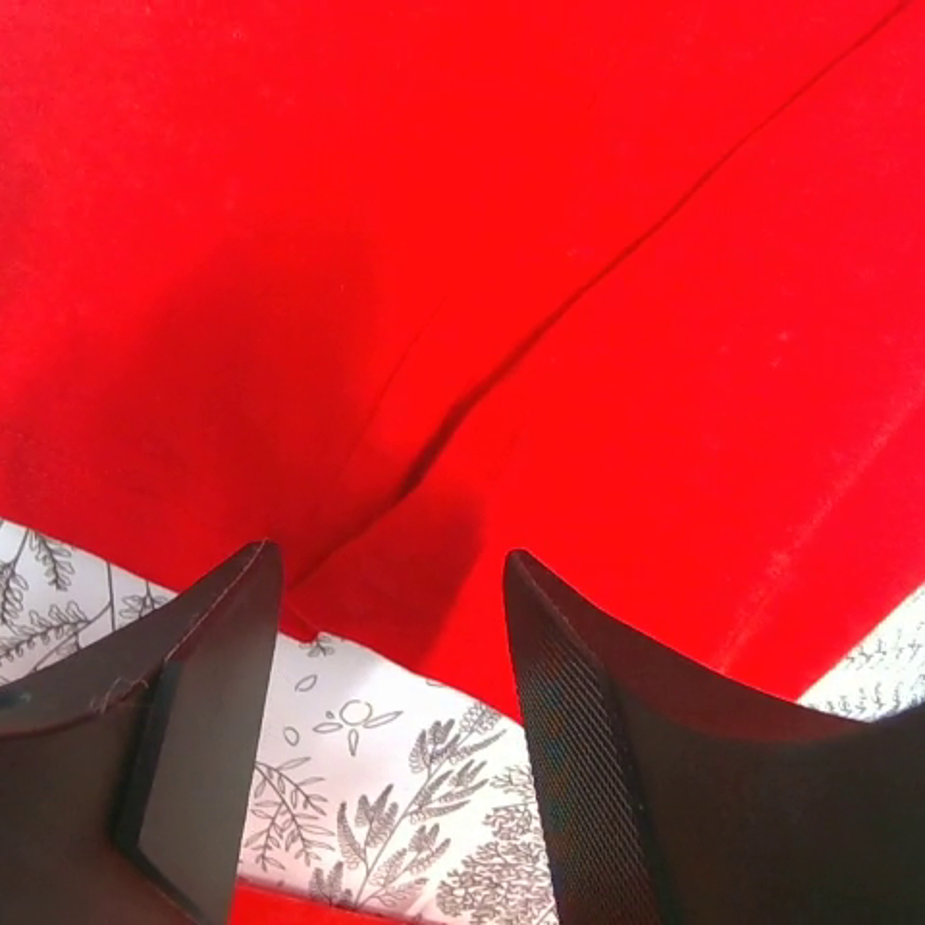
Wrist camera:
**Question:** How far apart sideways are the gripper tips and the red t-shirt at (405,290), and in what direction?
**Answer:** The side offset from the fingertips to the red t-shirt at (405,290) works out to 0.003 meters to the right.

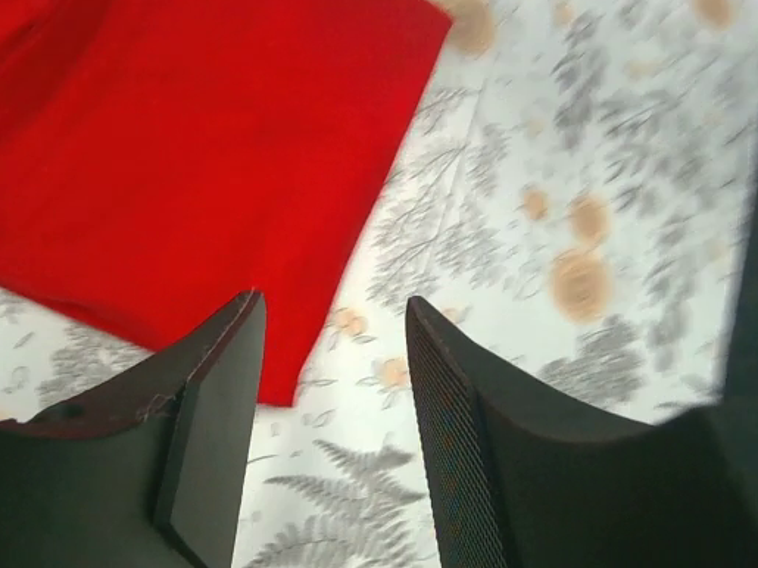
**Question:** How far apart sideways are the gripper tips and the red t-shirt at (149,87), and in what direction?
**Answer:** The side offset from the fingertips to the red t-shirt at (149,87) works out to 0.087 meters to the left.

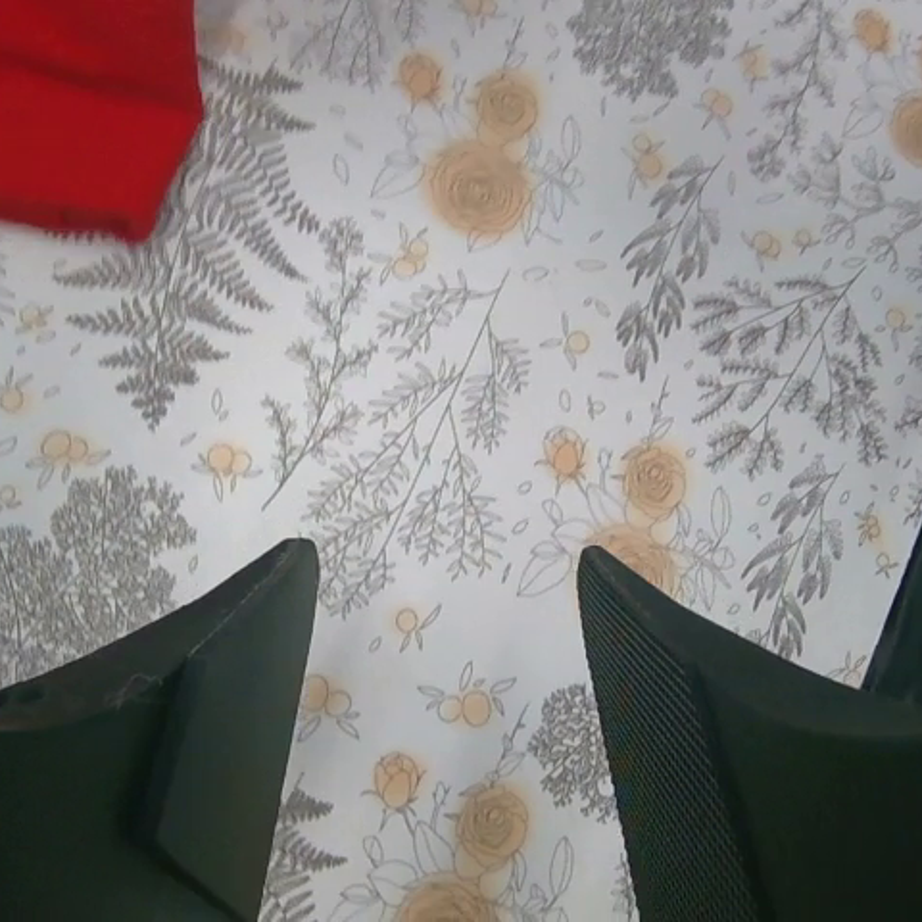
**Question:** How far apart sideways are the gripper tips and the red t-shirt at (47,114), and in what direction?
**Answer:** The side offset from the fingertips to the red t-shirt at (47,114) works out to 0.155 meters to the left.

